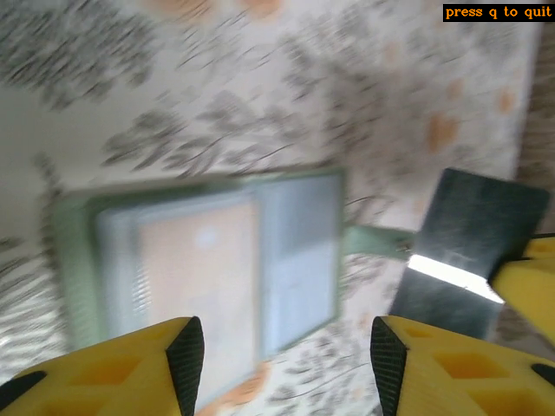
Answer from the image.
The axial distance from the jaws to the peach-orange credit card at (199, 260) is 0.06 metres.
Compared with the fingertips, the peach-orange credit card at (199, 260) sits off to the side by 0.04 metres to the left.
